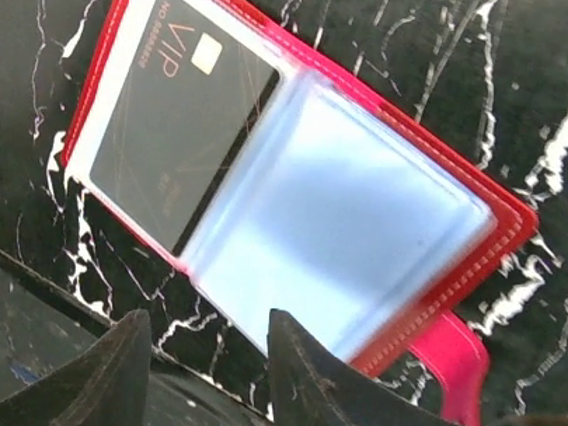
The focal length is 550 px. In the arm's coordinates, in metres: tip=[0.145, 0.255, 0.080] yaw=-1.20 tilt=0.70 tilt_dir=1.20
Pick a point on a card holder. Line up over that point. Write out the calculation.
Card holder: at (264, 171)
Spot straight below the gripper: (296, 252)
Offset right in the picture ~ -0.014 m
Offset up in the picture ~ 0.027 m
Picture right, in the arm's axes = (cos(yaw), sin(yaw)) = (cos(-1.20), sin(-1.20)) = (0.362, -0.932)
Picture up, in the arm's axes = (-sin(yaw), cos(yaw)) = (0.932, 0.362)
Move = offset right * picture right + offset up * picture up = -0.014 * (0.362, -0.932) + 0.027 * (0.932, 0.362) = (0.020, 0.023) m
New position = tip + move = (0.145, 0.255) + (0.020, 0.023) = (0.165, 0.278) m
Length of the move = sqrt(0.020**2 + 0.023**2) = 0.030 m
Already lined up (within 0.02 m)? 0.030 >= 0.02, so no
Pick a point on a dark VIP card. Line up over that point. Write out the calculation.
Dark VIP card: at (195, 91)
Spot straight below the gripper: (296, 252)
Offset right in the picture ~ -0.041 m
Offset up in the picture ~ 0.052 m
Picture right, in the arm's axes = (cos(yaw), sin(yaw)) = (cos(-1.20), sin(-1.20)) = (0.362, -0.932)
Picture up, in the arm's axes = (-sin(yaw), cos(yaw)) = (0.932, 0.362)
Move = offset right * picture right + offset up * picture up = -0.041 * (0.362, -0.932) + 0.052 * (0.932, 0.362) = (0.034, 0.057) m
New position = tip + move = (0.145, 0.255) + (0.034, 0.057) = (0.179, 0.312) m
Length of the move = sqrt(0.034**2 + 0.057**2) = 0.066 m
Already lined up (within 0.02 m)? 0.066 >= 0.02, so no
